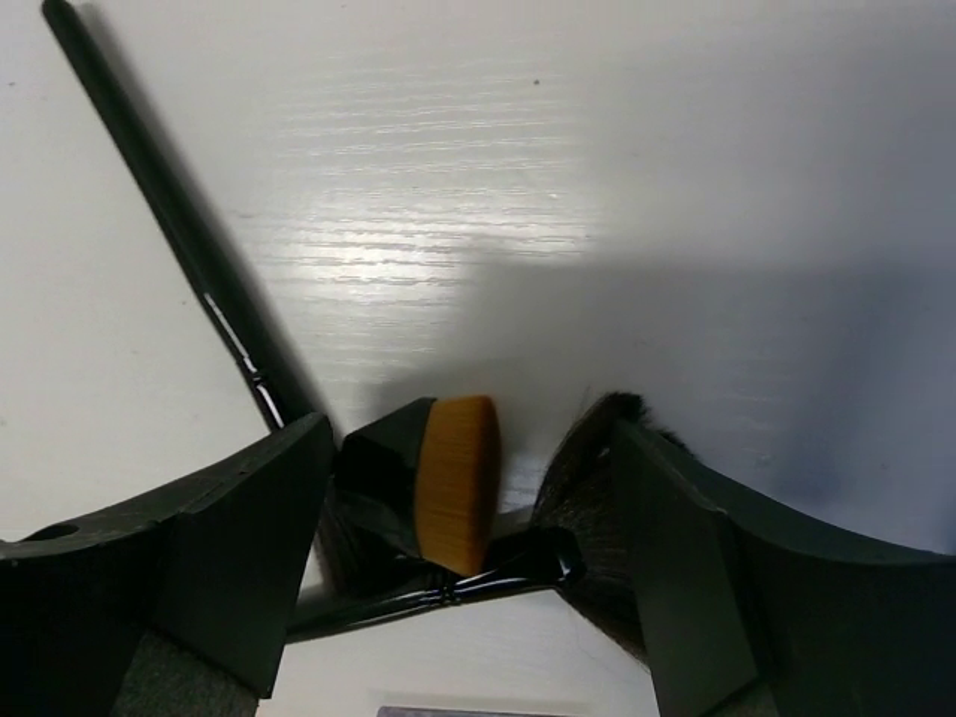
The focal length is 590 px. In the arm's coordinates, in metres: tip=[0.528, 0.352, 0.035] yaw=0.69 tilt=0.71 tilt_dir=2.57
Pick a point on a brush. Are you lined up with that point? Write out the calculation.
Brush: pixel (572, 548)
Spot straight below the gripper: (468, 429)
Offset right in the image ≈ 0.027 m
Offset up in the image ≈ -0.035 m
Image right, in the arm's axes = (cos(yaw), sin(yaw)) = (cos(0.69), sin(0.69)) = (0.771, 0.637)
Image up, in the arm's axes = (-sin(yaw), cos(yaw)) = (-0.637, 0.771)
Move = offset right · image right + offset up · image up = 0.027 · (0.771, 0.637) + (-0.035) · (-0.637, 0.771) = (0.043, -0.010) m
New position = tip + move = (0.528, 0.352) + (0.043, -0.010) = (0.571, 0.342) m
Length of the move = √(0.043² + (-0.010)²) = 0.044 m
Lined up (within 0.02 m)? 0.044 ≥ 0.02, so no
